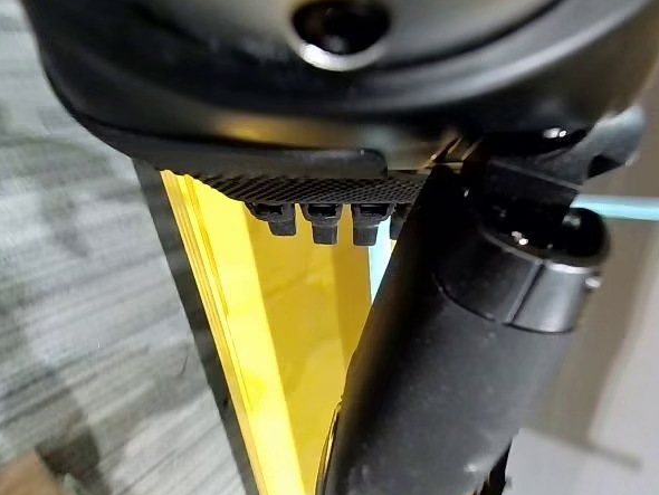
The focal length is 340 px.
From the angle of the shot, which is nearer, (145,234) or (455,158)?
(455,158)

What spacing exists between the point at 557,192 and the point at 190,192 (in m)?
0.567

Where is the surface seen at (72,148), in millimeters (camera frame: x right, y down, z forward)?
(-401, -154, 568)

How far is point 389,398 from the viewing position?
7.0 cm

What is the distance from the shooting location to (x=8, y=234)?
530 millimetres

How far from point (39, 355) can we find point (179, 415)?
0.321m

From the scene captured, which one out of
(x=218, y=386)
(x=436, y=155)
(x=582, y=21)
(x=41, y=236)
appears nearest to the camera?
(x=582, y=21)

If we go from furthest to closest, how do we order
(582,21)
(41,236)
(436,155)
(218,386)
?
(218,386) → (41,236) → (436,155) → (582,21)

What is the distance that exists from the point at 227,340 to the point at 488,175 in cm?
66.1

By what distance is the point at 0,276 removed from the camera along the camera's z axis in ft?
1.735

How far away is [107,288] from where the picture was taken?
0.638 m

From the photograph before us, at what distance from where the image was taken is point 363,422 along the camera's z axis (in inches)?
3.00

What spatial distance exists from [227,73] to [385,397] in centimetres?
6.5

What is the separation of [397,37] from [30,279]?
0.698 meters

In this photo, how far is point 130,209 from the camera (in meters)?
0.643

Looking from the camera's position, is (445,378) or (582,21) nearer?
(582,21)

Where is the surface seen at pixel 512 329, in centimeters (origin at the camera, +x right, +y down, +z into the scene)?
(3.2, 1.4, 5.7)

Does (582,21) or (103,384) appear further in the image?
(103,384)

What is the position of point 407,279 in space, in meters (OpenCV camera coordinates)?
(0.015, 0.006, 0.065)

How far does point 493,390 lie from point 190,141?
7.1 cm

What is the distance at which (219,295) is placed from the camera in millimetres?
622

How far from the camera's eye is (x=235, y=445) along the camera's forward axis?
0.932 meters

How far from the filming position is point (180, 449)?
805 millimetres
